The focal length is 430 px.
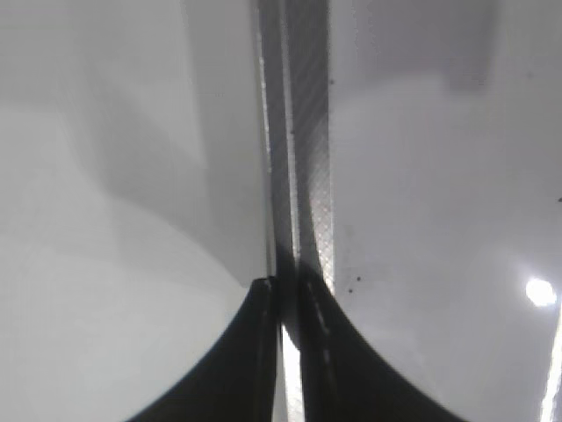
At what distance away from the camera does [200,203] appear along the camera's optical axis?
0.110 m

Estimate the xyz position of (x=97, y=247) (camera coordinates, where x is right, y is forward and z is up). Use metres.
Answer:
(-0.047, 0.111, -0.013)

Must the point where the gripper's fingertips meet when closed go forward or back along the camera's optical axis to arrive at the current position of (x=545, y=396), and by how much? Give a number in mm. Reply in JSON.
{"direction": "forward", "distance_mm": 26}

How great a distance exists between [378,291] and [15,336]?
0.099 metres

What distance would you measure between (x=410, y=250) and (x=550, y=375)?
2.87 inches

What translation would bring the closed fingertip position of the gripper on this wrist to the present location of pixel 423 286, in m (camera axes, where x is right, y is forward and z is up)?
(0.037, 0.002, 0.010)

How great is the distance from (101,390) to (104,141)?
74 mm

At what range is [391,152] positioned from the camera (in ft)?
0.348

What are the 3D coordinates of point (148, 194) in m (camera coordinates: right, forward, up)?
(-0.033, 0.108, 0.000)

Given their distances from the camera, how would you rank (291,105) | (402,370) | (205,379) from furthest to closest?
(402,370)
(291,105)
(205,379)

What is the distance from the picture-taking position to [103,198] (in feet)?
0.349

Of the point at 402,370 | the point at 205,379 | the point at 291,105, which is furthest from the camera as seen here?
the point at 402,370

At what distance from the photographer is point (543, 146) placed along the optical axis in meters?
0.110

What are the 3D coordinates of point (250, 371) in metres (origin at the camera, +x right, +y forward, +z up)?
(-0.005, 0.075, -0.030)

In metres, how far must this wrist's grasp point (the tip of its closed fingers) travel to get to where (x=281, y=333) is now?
0.004

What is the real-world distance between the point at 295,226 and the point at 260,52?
0.140ft

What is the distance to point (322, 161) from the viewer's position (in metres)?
0.105

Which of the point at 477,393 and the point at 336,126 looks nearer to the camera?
the point at 336,126

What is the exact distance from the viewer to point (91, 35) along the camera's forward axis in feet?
0.307

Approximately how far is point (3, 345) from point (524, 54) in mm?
150

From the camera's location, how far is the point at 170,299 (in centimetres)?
11.8

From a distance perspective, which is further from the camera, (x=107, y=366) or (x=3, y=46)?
(x=107, y=366)

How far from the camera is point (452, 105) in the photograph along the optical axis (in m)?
0.103

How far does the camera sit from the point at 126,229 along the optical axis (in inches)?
4.33

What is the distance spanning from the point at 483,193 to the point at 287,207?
5.1 cm

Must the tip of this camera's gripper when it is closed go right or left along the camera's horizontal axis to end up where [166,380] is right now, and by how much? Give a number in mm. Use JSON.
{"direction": "left", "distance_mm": 36}
